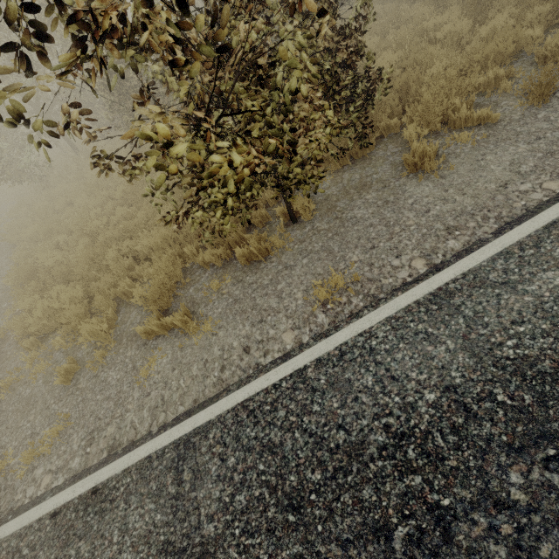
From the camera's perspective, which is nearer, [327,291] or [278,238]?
[327,291]

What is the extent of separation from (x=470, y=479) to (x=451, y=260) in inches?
90.8

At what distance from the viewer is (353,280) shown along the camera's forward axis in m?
3.97

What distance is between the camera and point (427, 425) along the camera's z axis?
2475mm

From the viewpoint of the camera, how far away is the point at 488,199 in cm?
391

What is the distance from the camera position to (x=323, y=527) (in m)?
2.32

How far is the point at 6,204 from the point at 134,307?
776 inches

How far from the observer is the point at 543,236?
3137 millimetres

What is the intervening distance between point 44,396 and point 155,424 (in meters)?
2.89

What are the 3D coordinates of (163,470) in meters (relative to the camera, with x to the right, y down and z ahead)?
(-1.32, 2.18, 3.20)

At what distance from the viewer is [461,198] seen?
13.5ft

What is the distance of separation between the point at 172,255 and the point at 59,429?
3.42m

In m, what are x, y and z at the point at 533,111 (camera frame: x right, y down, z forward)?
(4.18, -2.77, 4.60)

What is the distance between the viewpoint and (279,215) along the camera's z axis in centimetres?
524

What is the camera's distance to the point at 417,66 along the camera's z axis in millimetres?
6441

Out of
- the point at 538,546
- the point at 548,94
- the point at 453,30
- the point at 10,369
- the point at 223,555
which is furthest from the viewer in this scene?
the point at 453,30

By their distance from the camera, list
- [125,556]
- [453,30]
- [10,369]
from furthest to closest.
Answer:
[453,30], [10,369], [125,556]

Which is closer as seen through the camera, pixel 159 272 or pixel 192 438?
pixel 192 438

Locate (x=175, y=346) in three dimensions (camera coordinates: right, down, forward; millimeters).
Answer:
(-1697, 1086, 4543)

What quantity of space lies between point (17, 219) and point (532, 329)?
734 inches

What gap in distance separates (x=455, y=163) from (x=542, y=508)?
4492mm

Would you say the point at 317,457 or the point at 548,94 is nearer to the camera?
the point at 317,457

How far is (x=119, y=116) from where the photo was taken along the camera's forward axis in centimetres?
1378
